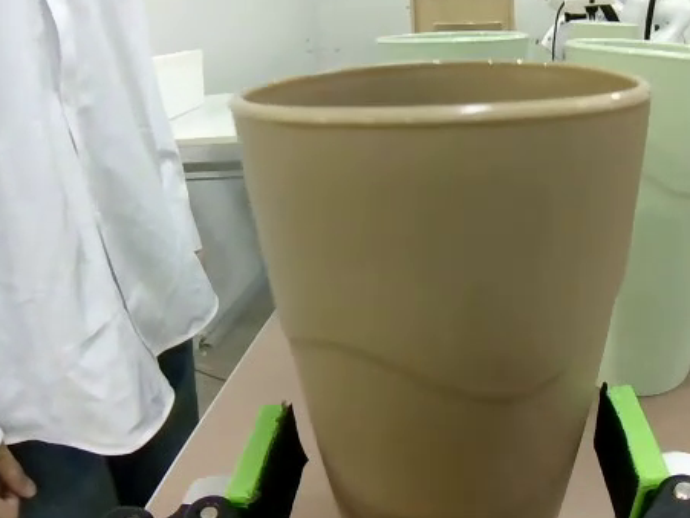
### What's the camera depth reading for the spot at x=218, y=26? Reply in plain English.
Estimated at 197.5 centimetres.

### Depth reading at the brown cup @ x=445, y=326? Reply in plain English.
Maybe 8.5 centimetres.

### which is deeper the spot at x=221, y=260 or the spot at x=383, y=29
Reply in plain English.
The spot at x=383, y=29, I'd say.

### Relative to the camera, is the spot at x=358, y=396 nearer than the spot at x=325, y=0?
Yes.

### Where along the depth axis is the spot at x=571, y=431, counting from the camera? Reply in plain English.
I'd estimate 10.9 centimetres.

### Estimate how far the spot at x=210, y=501 lies from the brown cup @ x=445, y=326 in the physical scene. Reply in plain English.
Approximately 5.5 centimetres.

